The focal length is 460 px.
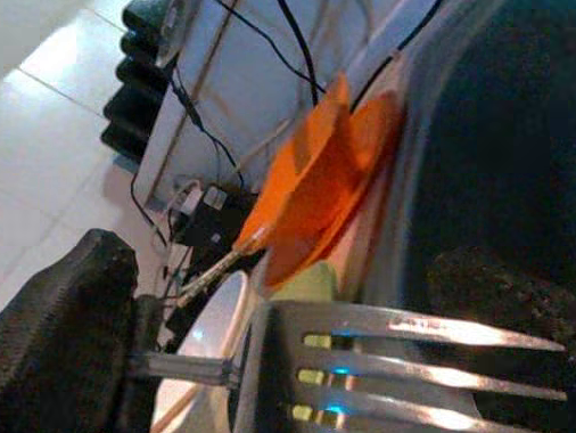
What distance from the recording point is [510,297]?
0.078 meters

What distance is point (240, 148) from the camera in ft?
2.321

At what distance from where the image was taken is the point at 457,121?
35.6cm

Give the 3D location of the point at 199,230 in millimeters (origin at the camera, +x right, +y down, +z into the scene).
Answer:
(-147, 23, 746)

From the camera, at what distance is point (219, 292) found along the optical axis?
0.361 meters

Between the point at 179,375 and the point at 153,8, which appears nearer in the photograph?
the point at 179,375

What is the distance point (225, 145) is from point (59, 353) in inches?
26.24

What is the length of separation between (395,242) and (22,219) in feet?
2.469

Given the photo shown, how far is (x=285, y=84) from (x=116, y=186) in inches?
19.15

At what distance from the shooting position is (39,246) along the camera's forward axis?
79.9cm

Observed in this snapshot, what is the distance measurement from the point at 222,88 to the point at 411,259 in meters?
0.421

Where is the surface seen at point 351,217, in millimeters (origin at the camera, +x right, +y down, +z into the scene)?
(51, 1, 384)

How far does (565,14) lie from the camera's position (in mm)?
342

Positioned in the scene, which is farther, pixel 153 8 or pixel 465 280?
pixel 153 8

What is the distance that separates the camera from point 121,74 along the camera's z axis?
28.80 inches

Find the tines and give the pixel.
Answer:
(441, 417)

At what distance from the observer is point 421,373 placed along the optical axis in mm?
77

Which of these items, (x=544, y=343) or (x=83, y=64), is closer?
(x=544, y=343)
